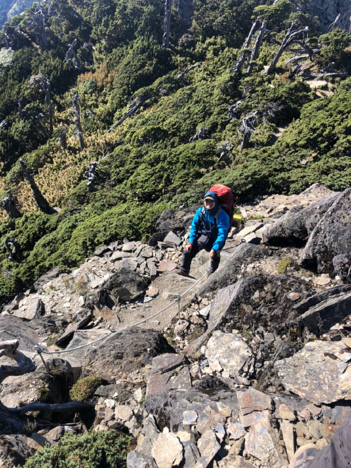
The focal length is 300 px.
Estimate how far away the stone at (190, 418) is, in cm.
326.4
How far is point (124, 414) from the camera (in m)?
4.027
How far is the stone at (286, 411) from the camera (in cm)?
299.0
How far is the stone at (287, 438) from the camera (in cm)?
280.5
